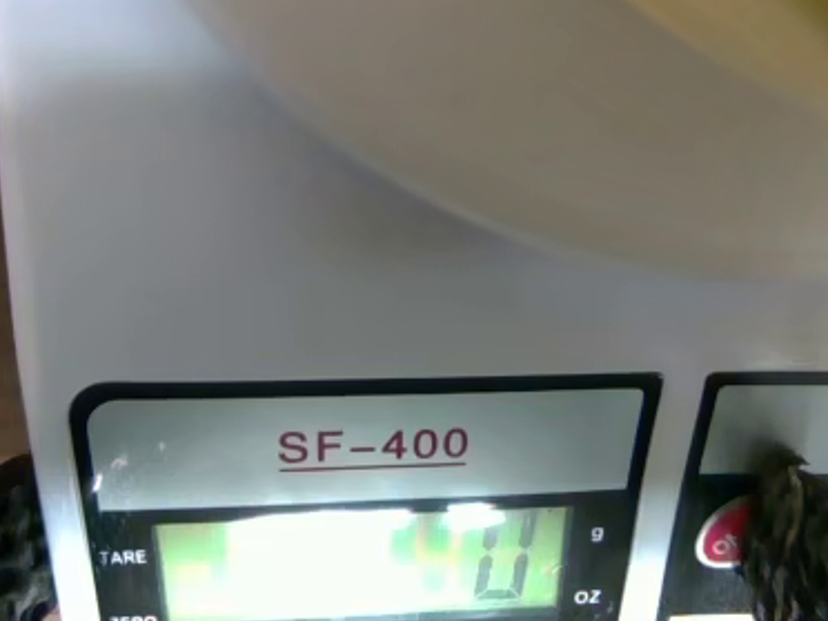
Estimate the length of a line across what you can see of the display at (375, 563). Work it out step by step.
Real size ≈ 5.1 cm
Opposite edges: (162, 568), (562, 560)
Apparent size = √((562 − 162)² + (568 − 560)²) = 400 px
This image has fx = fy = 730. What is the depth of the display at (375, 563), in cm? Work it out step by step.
Distance from the camera = focal length × real size / apparent size = 730 × 5.1 / 400 = 9.3 cm
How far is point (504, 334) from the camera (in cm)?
8.2
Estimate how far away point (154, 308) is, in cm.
7.7
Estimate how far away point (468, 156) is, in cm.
6.8
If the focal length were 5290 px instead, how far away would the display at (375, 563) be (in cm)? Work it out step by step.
Distance from the camera = focal length × real size / apparent size = 5290 × 5.1 / 400 = 67.4 cm
